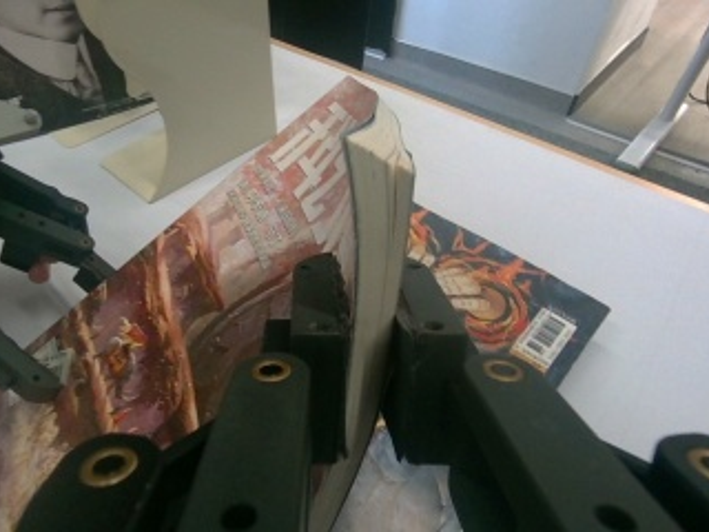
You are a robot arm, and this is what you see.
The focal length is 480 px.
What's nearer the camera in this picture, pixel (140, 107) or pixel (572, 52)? pixel (140, 107)
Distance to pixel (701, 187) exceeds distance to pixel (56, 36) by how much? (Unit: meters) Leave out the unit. 1.11
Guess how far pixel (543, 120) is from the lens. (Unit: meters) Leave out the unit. 1.73
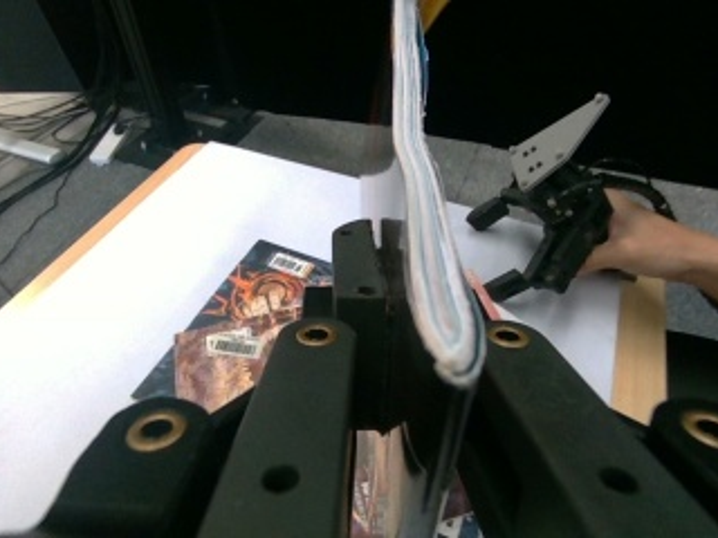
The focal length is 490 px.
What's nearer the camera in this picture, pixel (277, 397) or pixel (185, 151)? pixel (277, 397)
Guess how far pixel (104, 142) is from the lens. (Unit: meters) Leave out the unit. 1.75
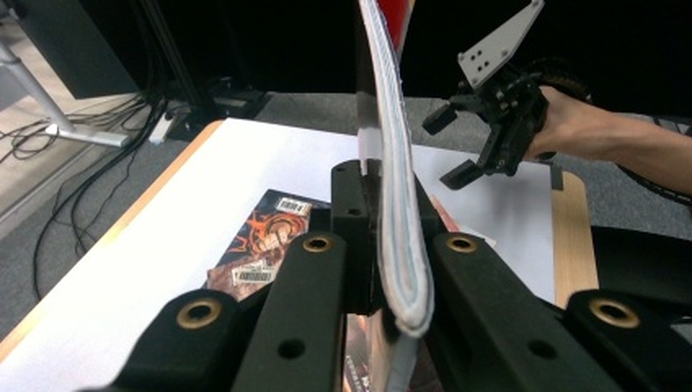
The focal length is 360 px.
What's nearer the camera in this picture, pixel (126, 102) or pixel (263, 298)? pixel (263, 298)
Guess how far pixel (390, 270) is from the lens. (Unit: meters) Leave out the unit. 0.06
